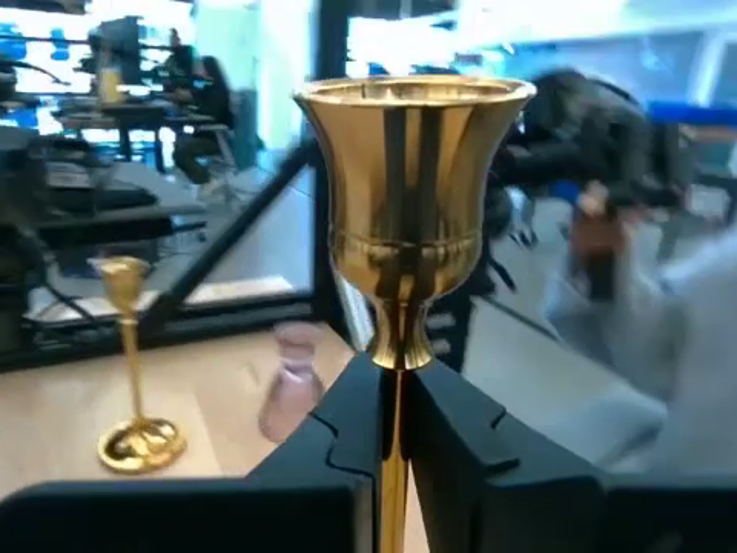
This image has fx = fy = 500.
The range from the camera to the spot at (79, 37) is 304 centimeters.
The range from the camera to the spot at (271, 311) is 63 centimeters.
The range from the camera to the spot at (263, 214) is 57 centimeters.
